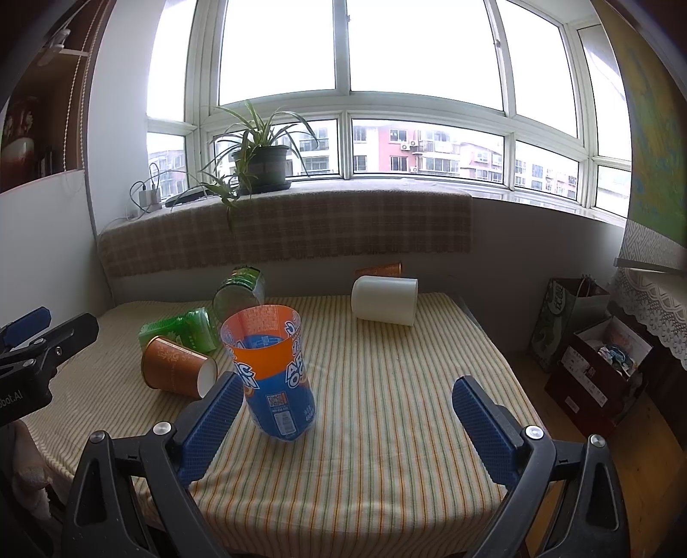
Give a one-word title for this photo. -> Tabletop
The white cup at x=384, y=299 is how far from the camera? Answer in cm. Number only. -> 38.9
How far from the camera would you say the spot at pixel x=323, y=280 is? Answer in cm. Number only. -> 54.8
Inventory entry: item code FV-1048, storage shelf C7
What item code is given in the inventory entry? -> The item code is FV-1048.
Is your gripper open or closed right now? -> It is open.
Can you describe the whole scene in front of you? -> You are facing a table covered with a striped cloth, with several cups and containers on it, some standing and some lying on their sides. Behind it is a wide bay window with a potted plant on the sill and buildings outside. A dark red open box and a bag sit on the floor to the right.
